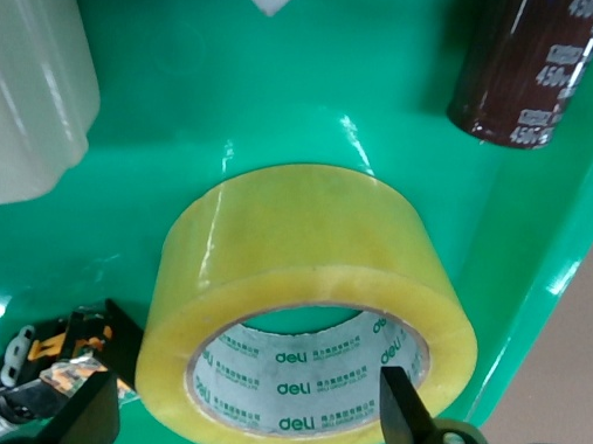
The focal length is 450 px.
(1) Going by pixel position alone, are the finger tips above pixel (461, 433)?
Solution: yes
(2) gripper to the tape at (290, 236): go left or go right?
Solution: right
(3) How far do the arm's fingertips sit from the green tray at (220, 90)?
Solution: 10.2 centimetres
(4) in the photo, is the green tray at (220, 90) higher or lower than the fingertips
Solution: higher
